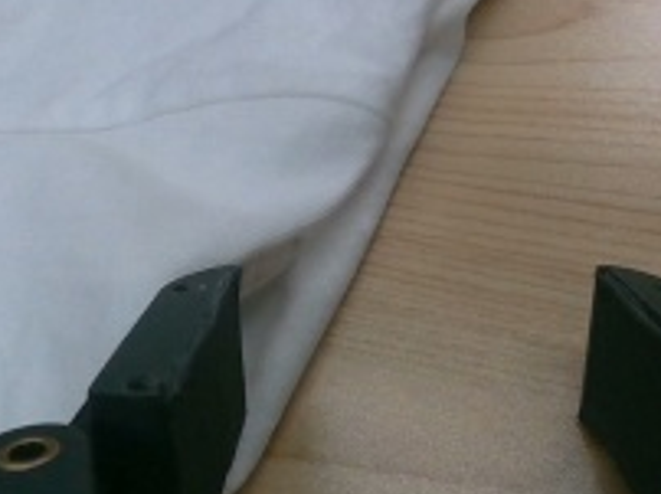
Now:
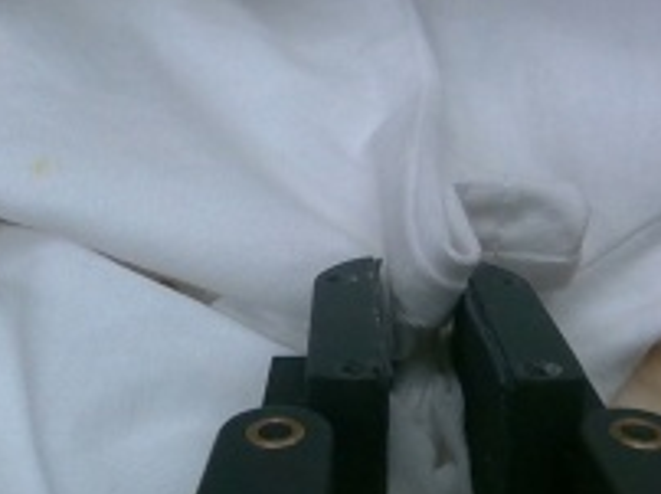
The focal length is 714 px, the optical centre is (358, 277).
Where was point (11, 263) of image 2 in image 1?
out of view
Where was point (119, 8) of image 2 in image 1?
out of view
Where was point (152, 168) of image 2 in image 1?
out of view
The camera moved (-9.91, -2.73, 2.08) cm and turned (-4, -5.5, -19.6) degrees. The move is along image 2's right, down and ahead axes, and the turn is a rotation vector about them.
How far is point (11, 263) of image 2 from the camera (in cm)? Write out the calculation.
Same point in image 1: out of view, so can't triangulate
Depth by eye ≈ 11.5 cm
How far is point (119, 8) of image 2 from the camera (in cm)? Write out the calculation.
Same point in image 1: out of view, so can't triangulate
Depth by eye ≈ 16.3 cm
